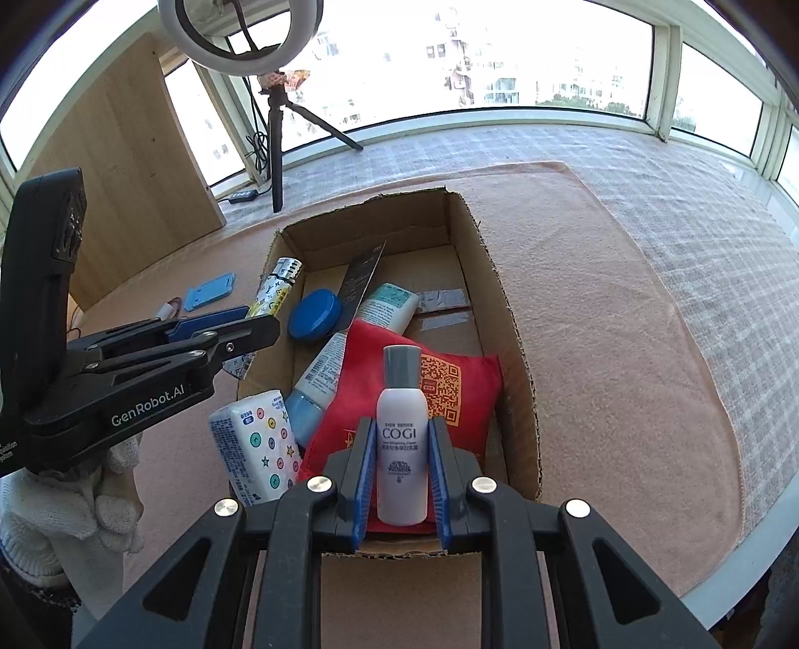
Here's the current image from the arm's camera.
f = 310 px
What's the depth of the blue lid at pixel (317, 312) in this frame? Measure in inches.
9.4
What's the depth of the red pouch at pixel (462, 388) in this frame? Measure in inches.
6.4
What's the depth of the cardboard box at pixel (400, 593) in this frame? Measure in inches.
6.0
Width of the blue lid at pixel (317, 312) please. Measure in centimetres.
4.7
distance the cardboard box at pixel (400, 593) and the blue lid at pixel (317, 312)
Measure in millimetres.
217
